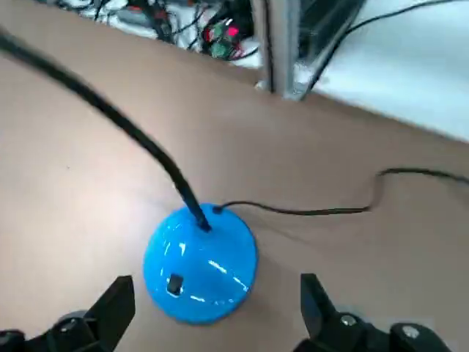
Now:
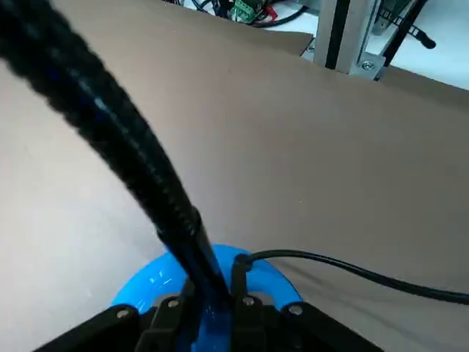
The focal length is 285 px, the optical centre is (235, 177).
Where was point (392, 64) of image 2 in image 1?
[314, 88]
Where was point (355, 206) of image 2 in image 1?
[280, 179]
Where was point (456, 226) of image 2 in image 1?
[331, 187]
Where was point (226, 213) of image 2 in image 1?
[210, 187]
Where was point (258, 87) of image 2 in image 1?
[228, 108]
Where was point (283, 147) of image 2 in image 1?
[242, 147]
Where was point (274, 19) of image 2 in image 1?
[241, 54]
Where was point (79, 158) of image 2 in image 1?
[121, 159]
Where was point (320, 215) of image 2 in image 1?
[261, 185]
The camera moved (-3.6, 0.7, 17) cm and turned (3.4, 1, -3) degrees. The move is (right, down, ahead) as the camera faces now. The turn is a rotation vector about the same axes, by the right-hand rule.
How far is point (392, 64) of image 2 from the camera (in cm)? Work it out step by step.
Same point in image 1: (314, 88)
Lens distortion: small
Corrected for the turn = (314, 88) rotated by (-3.4, -1, 3) degrees = (311, 111)
Parallax in x = 311 − 392 = -81 px
Pixels from centre = 311 − 235 = 76 px
Depth = (focal length × move right − pixels from centre × move ahead) / parallax = (285 × (-3.6) − 76 × 17) / (-81) = (-1026 − 1292) / (-81) = -2318 / (-81) = 28.6 cm
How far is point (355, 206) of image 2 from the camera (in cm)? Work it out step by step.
Same point in image 1: (280, 179)
Lens distortion: small
Corrected for the turn = (280, 179) rotated by (-3.4, -1, 3) degrees = (274, 198)
Parallax in x = 274 − 355 = -81 px
Pixels from centre = 274 − 235 = 39 px
Depth = (focal length × move right − pixels from centre × move ahead) / parallax = (285 × (-3.6) − 39 × 17) / (-81) = (-1026 − 663) / (-81) = -1689 / (-81) = 20.9 cm
